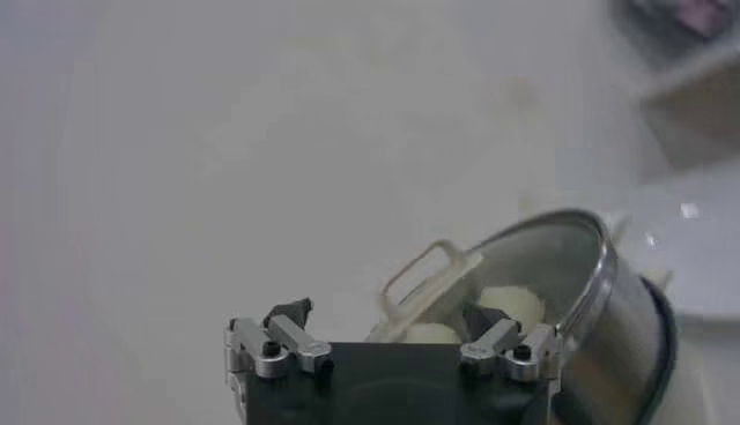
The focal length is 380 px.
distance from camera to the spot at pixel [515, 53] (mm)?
Around 805 millimetres

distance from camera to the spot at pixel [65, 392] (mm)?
Around 591 millimetres

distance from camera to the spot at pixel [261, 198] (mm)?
Around 685 millimetres

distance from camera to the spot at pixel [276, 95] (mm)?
Around 719 millimetres

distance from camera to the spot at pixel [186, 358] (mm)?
Around 626 millimetres

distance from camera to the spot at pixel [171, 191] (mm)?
Around 661 millimetres

